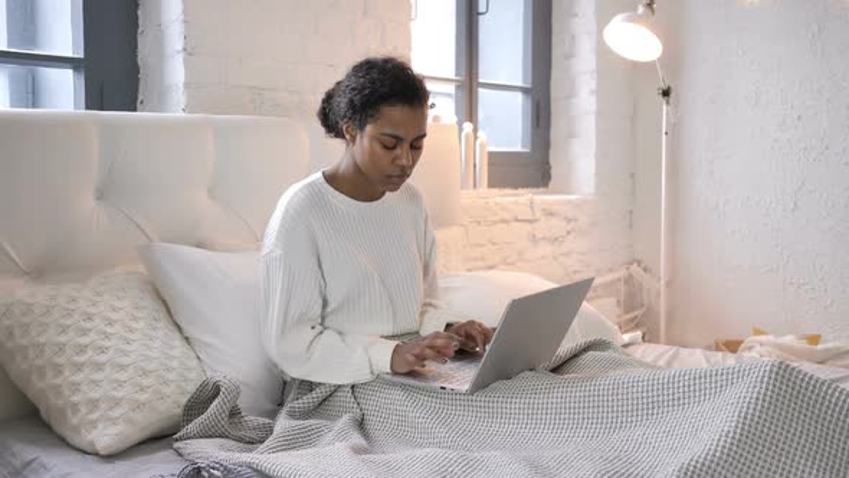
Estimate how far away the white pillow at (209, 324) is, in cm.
162.1
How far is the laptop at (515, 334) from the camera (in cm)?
142.1
